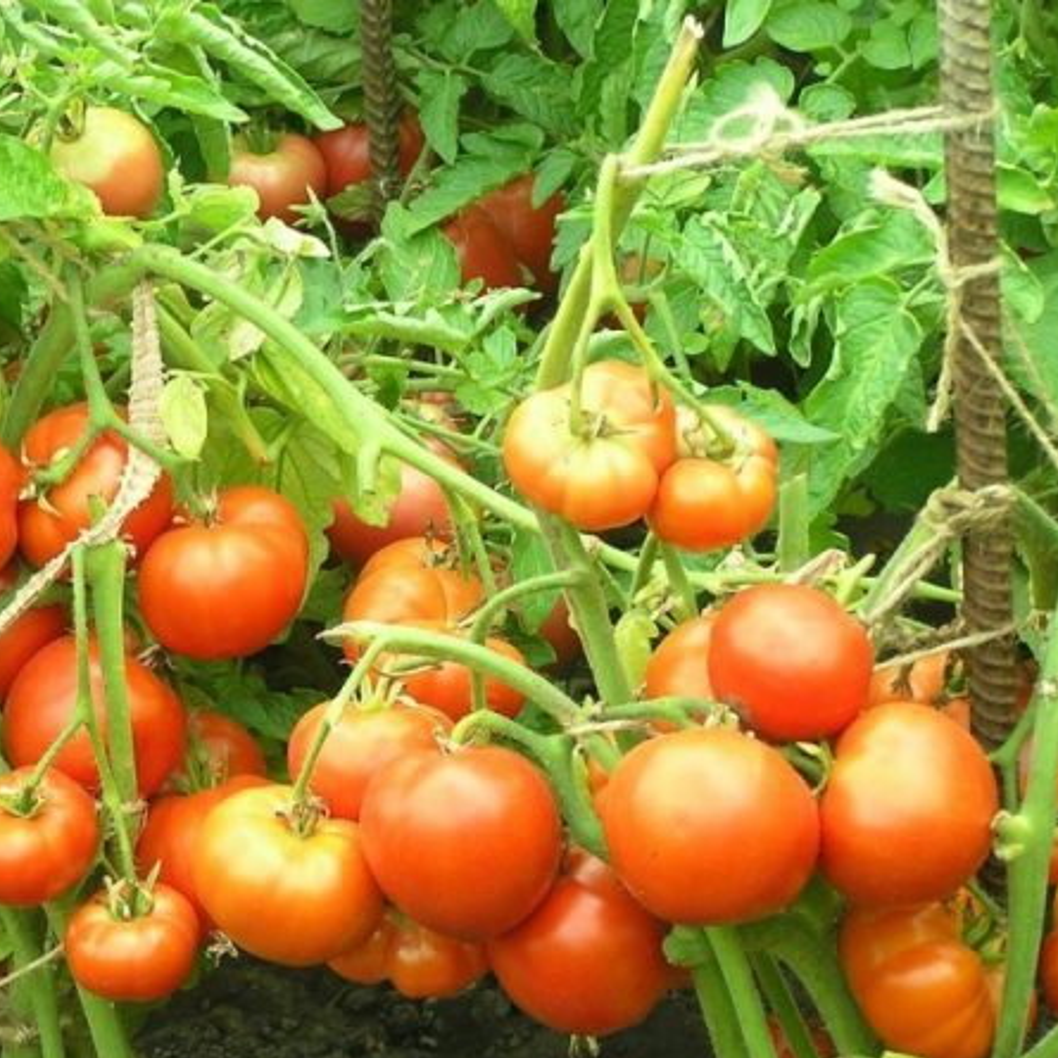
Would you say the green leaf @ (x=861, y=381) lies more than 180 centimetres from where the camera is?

nope

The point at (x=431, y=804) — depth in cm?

108

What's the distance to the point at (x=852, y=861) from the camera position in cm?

106

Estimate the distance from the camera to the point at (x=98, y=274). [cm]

124

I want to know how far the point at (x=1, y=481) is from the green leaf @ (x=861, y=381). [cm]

32

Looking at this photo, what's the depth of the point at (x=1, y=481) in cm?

122

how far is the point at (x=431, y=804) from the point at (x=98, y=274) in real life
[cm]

27

